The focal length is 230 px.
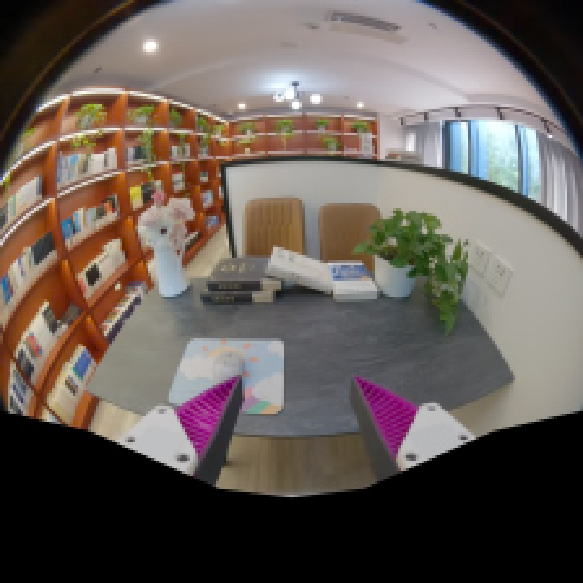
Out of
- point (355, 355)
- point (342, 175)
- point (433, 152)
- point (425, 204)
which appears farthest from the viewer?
point (433, 152)

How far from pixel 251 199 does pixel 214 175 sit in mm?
2995

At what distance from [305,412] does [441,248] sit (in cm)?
53.0

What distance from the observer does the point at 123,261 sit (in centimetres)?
166.3

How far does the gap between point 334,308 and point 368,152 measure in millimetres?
1408

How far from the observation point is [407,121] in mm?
3136

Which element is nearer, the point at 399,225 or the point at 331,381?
the point at 331,381

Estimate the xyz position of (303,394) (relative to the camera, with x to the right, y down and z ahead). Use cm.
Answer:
(2.2, 20.8, 42.5)

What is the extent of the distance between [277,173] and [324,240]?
2.141ft

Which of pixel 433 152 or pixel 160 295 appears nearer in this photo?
pixel 160 295

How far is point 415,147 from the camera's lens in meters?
3.373

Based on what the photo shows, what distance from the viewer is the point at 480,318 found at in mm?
549

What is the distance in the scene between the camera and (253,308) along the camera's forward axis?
671 mm

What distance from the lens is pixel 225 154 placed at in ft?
13.058

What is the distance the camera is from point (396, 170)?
1.123 m

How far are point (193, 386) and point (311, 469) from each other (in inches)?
30.50

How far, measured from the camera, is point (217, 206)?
409.5 cm

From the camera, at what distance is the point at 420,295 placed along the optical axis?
2.269ft

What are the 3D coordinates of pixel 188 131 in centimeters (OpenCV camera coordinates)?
(-139.6, -215.4, 225.2)

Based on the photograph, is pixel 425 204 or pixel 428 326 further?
pixel 425 204

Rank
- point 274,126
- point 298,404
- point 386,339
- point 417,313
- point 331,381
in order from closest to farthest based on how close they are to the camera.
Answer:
point 298,404
point 331,381
point 386,339
point 417,313
point 274,126

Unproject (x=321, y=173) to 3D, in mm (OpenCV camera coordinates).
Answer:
(208, -834, 1453)

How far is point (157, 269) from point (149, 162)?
6.081 ft
